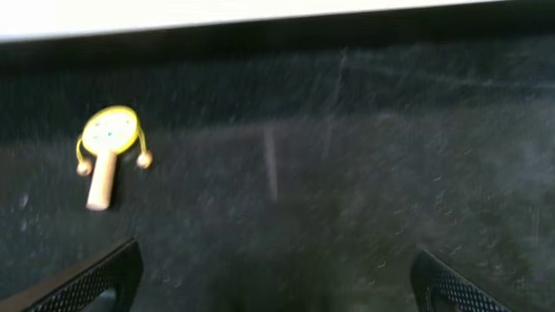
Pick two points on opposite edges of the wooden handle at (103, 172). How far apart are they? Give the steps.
True span ≈ 5.2 cm
Edges: (97, 209), (108, 150)
Apparent span = sqrt((108 - 97)^2 + (209 - 150)^2) = 60 px
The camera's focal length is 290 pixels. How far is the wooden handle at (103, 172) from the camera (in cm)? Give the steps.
Distance = focal length * true span / apparent span = 290 * 5.2 / 60 = 25.1 cm
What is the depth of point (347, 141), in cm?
26.4
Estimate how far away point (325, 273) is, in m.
0.21
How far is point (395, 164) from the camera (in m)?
0.25
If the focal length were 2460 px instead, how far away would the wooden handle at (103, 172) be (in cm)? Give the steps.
Distance = focal length * true span / apparent span = 2460 * 5.2 / 60 = 213.2 cm
